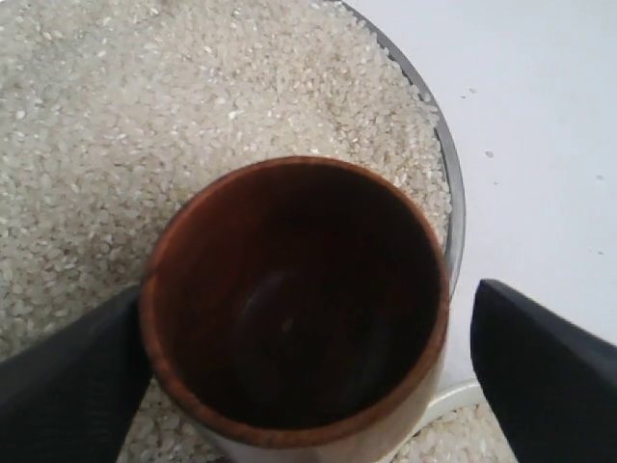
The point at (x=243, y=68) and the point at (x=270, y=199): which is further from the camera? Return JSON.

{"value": "point at (x=243, y=68)"}

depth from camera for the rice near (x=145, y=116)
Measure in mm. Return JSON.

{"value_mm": 183}

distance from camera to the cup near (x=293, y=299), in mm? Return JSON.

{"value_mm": 148}

